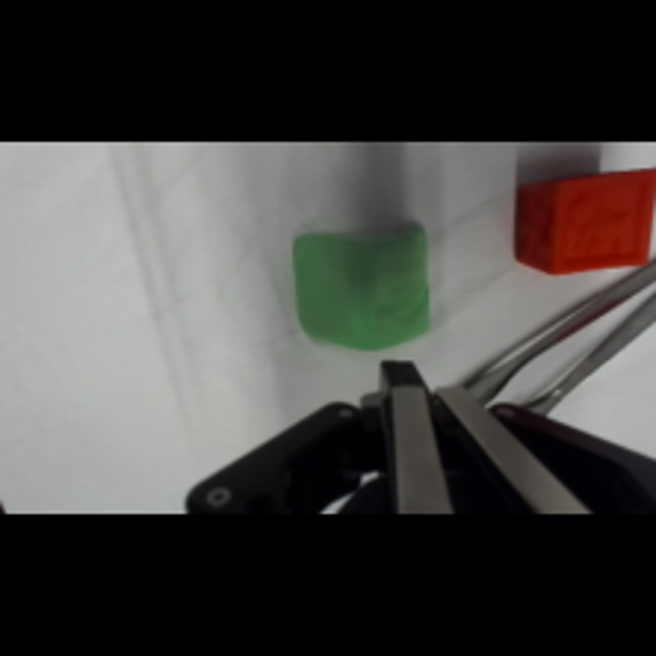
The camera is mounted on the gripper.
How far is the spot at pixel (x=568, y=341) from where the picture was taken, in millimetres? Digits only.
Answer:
282
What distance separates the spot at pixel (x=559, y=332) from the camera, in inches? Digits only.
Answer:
10.9
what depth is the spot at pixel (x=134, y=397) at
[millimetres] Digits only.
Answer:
317
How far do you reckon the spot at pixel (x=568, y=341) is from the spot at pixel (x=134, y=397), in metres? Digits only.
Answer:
0.367
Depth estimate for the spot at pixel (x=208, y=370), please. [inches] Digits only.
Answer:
12.0
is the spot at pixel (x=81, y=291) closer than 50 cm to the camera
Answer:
yes
